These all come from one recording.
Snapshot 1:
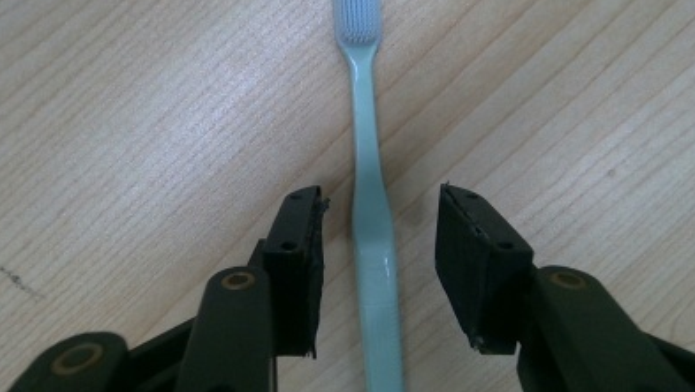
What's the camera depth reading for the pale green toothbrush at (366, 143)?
approx. 111 mm
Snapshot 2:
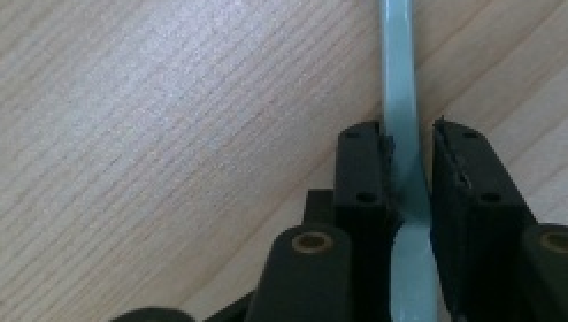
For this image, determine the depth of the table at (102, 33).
approx. 112 mm
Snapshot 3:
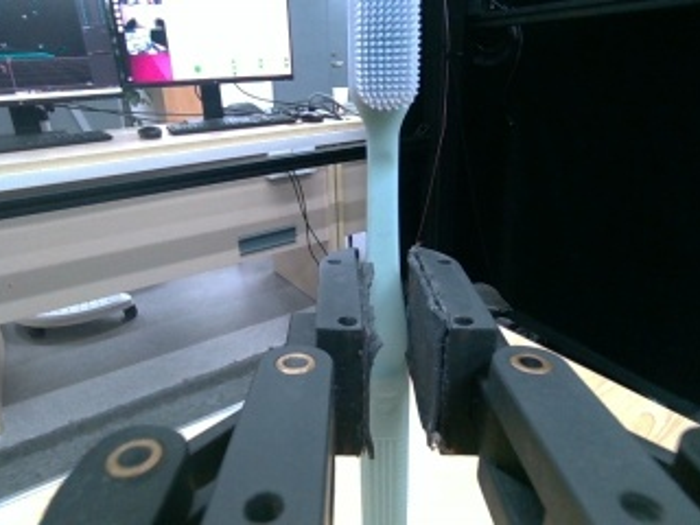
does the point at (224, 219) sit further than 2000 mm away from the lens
no
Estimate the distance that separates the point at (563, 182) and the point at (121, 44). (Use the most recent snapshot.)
approx. 1417 mm
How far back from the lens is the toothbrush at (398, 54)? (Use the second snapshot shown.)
approx. 101 mm
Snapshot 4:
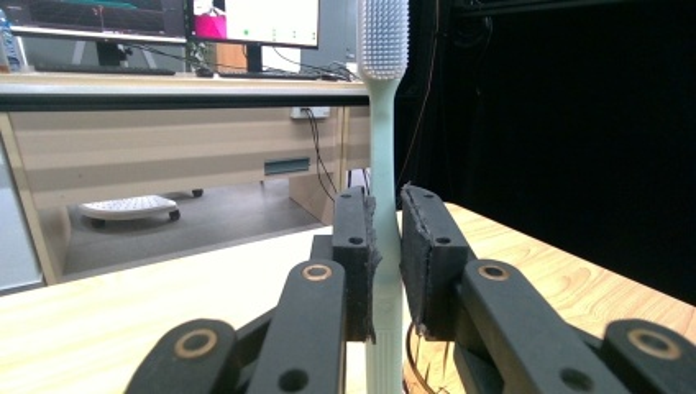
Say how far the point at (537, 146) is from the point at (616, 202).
approx. 292 mm
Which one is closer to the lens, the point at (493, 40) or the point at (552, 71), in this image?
the point at (552, 71)
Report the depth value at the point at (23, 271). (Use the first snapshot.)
approx. 119 mm
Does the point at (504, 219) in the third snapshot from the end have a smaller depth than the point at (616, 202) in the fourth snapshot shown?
yes
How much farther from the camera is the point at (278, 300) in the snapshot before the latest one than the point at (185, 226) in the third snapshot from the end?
1918 mm
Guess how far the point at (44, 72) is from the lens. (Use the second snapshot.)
approx. 116 mm
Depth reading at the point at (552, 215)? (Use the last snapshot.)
approx. 1174 mm
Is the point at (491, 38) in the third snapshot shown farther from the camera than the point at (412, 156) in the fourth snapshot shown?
no
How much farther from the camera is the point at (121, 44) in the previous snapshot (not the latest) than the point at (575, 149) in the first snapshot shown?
1391 mm
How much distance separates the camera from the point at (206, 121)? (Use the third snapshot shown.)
approx. 1696 mm
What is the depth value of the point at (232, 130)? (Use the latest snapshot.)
approx. 1411 mm
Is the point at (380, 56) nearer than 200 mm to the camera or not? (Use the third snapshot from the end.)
yes
